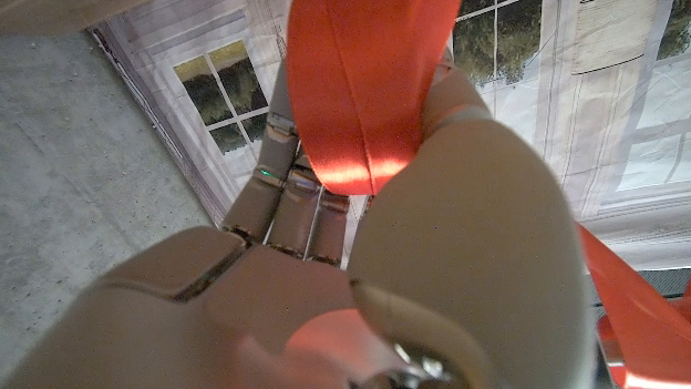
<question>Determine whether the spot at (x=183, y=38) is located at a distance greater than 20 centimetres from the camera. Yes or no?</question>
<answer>Yes.</answer>
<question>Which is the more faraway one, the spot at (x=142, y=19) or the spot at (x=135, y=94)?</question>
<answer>spot at (x=135, y=94)</answer>
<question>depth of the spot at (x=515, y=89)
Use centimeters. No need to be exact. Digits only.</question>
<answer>49</answer>
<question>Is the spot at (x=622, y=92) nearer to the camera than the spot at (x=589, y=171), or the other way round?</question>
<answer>spot at (x=622, y=92)</answer>
